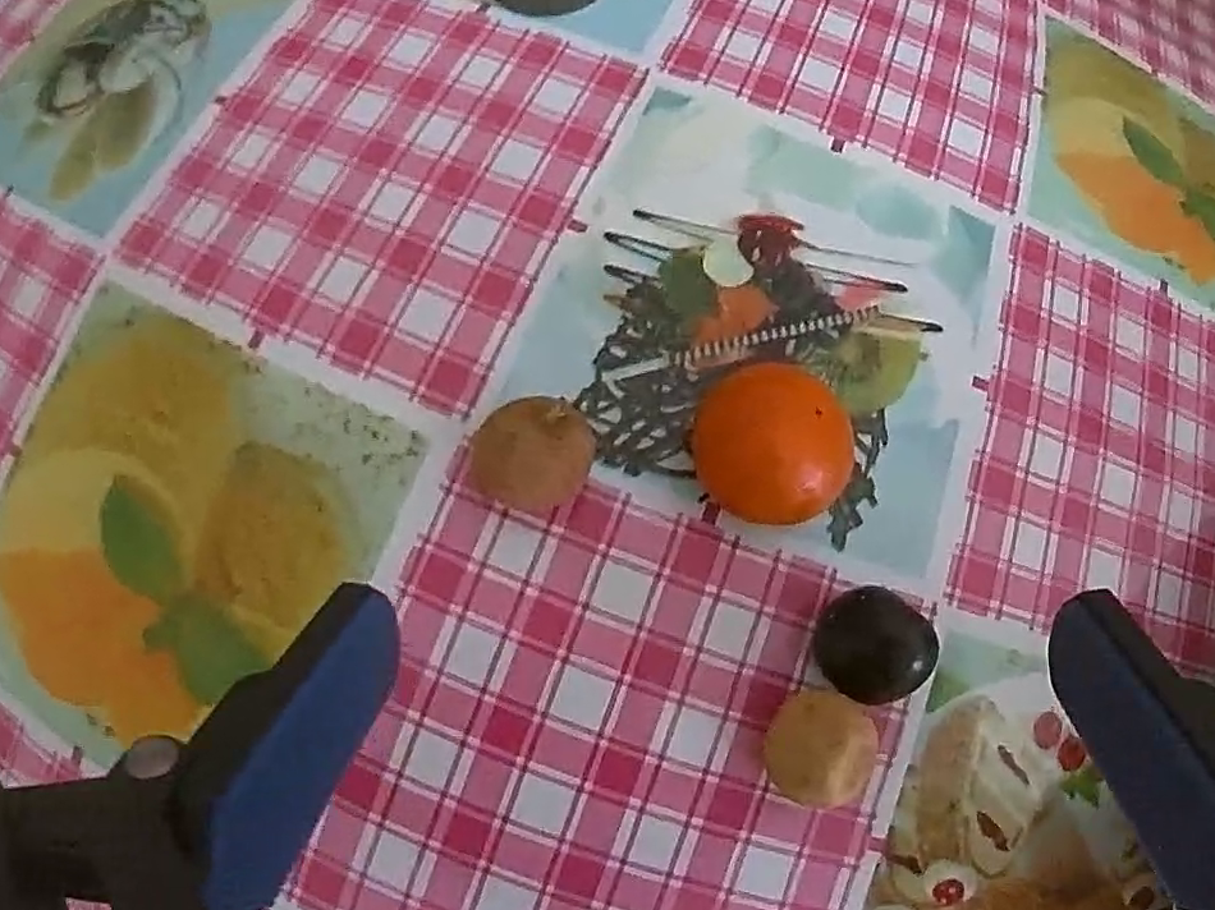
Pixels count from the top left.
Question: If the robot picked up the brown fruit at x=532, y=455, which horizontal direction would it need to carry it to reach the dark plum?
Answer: Right

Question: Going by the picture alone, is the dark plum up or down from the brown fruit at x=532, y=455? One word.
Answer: Down

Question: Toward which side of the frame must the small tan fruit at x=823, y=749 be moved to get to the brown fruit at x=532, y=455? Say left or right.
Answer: Left

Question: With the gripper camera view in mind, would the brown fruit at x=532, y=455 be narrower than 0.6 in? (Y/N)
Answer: N

